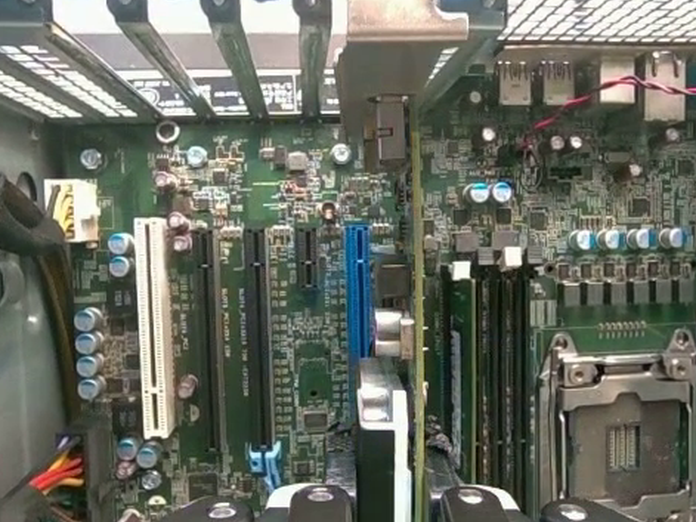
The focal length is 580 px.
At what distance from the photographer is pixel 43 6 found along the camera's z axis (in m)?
0.128

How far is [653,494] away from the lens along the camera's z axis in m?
0.253

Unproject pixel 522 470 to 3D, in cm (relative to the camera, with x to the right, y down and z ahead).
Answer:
(7.5, 9.0, 24.7)

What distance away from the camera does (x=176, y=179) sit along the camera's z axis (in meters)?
0.236

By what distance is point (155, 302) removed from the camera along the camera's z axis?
0.746 ft

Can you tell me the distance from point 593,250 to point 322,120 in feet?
0.420

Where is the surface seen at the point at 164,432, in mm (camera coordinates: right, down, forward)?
(-71, 67, 225)

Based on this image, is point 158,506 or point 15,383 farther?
point 158,506

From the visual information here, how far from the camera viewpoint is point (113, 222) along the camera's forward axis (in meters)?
0.236

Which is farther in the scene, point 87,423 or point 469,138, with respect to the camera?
point 469,138

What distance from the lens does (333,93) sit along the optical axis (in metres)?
0.208

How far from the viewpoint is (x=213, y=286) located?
232 mm

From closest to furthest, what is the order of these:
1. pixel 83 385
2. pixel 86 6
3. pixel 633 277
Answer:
1. pixel 86 6
2. pixel 83 385
3. pixel 633 277

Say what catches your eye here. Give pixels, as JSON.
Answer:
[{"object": "thin dark gpu", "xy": [386, 465]}]

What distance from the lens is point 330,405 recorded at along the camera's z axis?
0.244m

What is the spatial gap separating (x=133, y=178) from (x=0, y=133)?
0.163ft

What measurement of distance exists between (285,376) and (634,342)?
15.3 cm

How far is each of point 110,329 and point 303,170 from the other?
102mm
